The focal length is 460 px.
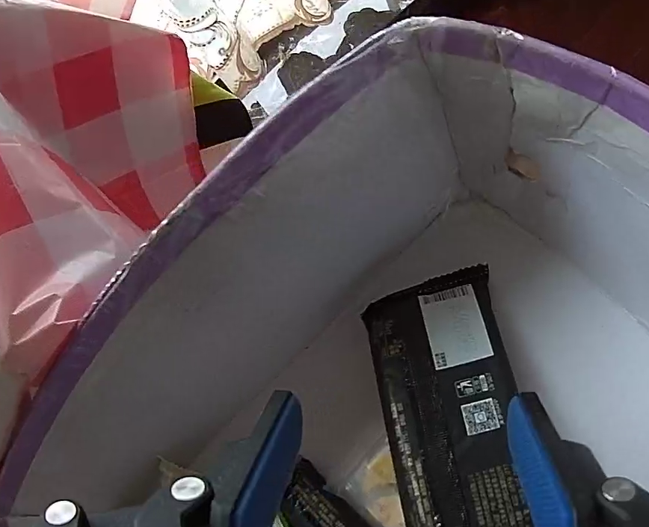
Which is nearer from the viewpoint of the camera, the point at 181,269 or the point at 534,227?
the point at 181,269

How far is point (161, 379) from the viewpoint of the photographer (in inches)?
7.60

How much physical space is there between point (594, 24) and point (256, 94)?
2.527 feet

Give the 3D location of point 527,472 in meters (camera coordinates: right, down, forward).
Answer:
(0.045, 0.048, 0.089)

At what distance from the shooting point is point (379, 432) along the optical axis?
200 millimetres

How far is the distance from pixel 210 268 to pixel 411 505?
0.400 ft

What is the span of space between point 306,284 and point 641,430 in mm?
164

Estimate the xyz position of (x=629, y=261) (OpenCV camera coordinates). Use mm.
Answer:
(118, -2, 151)

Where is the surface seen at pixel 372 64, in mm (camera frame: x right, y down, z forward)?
(14, -67, 145)

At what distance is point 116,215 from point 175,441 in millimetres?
129

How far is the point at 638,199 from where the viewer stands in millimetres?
125

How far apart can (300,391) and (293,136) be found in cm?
13.4

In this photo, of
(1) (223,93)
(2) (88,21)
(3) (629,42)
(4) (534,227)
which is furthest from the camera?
(3) (629,42)

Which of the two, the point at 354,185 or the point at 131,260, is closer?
the point at 131,260

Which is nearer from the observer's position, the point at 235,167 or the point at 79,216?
the point at 235,167

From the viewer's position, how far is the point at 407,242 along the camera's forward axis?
231 mm

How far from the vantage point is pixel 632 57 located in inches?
28.77

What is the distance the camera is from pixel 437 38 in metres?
0.14

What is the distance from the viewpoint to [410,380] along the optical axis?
0.19 meters

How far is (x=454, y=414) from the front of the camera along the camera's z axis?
0.17 metres

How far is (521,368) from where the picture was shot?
18.4cm

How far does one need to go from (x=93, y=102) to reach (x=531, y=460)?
38.2 cm

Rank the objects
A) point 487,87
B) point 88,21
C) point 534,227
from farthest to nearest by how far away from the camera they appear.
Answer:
point 88,21 → point 534,227 → point 487,87
